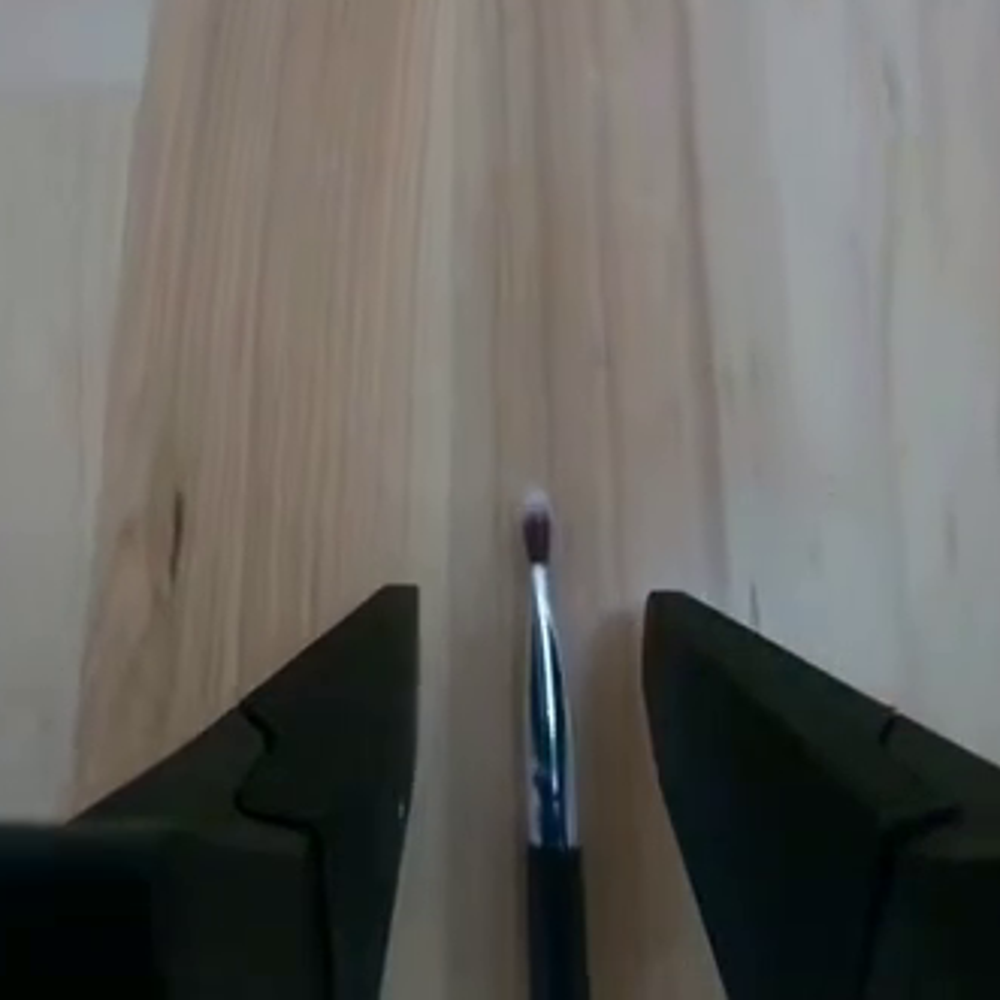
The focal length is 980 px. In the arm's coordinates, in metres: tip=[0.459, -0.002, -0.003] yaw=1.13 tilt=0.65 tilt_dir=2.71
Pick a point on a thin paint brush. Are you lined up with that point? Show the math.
Thin paint brush: pixel (539, 705)
Going straight down, the gripper lands at: (530, 635)
Error right in the image ≈ 0.002 m
Error up in the image ≈ -0.008 m
Image right, in the arm's axes = (cos(yaw), sin(yaw)) = (cos(1.13), sin(1.13)) = (0.427, 0.904)
Image up, in the arm's axes = (-sin(yaw), cos(yaw)) = (-0.904, 0.427)
Move = error right × image right + error up × image up = 0.002 × (0.427, 0.904) + (-0.008) × (-0.904, 0.427) = (0.008, -0.002) m
Goal = tip + move = (0.459, -0.002) + (0.008, -0.002) = (0.467, -0.004) m
Distance to move = √(0.008² + (-0.002)²) = 0.008 m
Lined up (within 0.02 m)? 0.008 < 0.02, so yes
